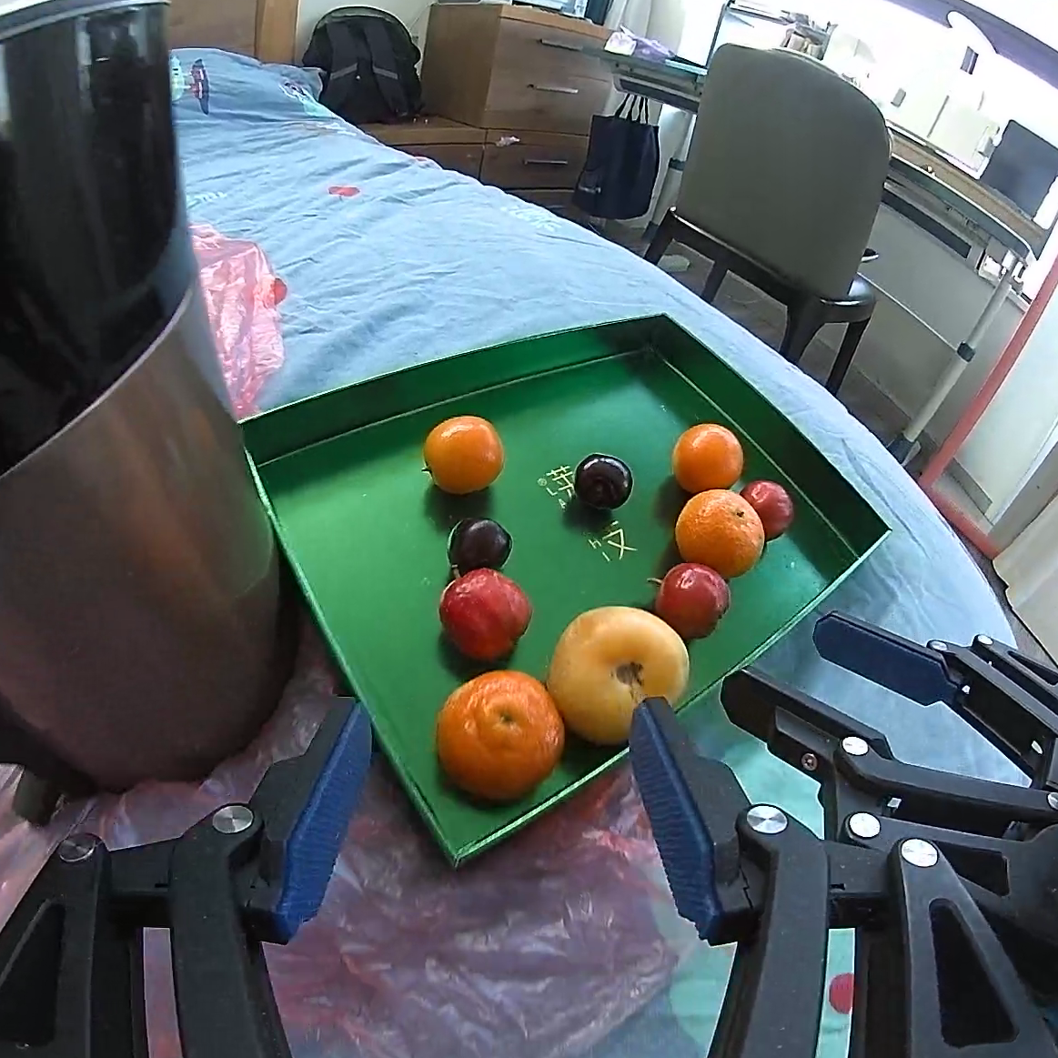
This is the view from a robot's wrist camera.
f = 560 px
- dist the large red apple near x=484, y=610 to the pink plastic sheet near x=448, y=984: 0.137 m.
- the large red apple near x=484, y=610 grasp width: 0.034 m.
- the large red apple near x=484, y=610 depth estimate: 0.210 m.
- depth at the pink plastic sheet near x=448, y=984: 0.145 m.
